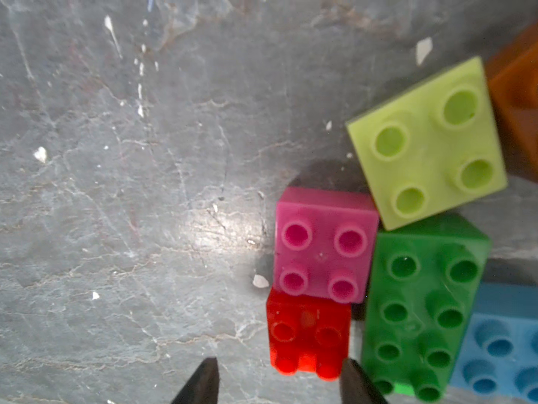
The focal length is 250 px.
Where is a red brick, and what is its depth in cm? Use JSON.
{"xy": [307, 336], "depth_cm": 9.5}
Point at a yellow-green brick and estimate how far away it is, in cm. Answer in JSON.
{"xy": [427, 141], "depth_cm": 6.5}
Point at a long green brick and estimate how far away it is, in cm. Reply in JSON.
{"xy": [422, 309], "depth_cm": 8.2}
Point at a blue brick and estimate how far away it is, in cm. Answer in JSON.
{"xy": [519, 343], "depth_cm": 8.1}
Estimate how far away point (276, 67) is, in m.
0.08
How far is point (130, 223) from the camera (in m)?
0.12
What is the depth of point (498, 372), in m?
0.09
